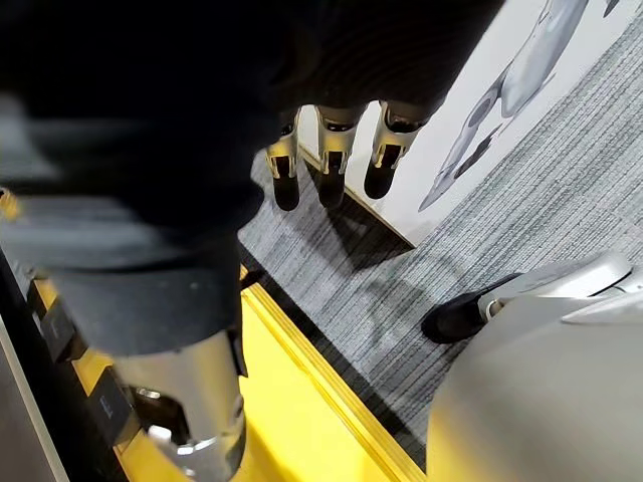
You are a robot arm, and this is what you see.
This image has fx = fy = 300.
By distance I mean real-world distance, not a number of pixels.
What is the Euclidean distance between the spot at pixel <507, 412> and the spot at pixel <313, 283>? Round it. Answer: About 22 inches.
how far away is the spot at pixel <507, 412> from the camera in this shot
Round it. Answer: About 5 inches.
what depth is the spot at pixel <127, 223> at
Round it. Answer: About 2 inches.
So how far away from us is the spot at pixel <574, 390> in this picture? Round it. Answer: About 4 inches.
camera distance: the spot at pixel <617, 356> less than the spot at pixel <313, 283>? Answer: Yes.
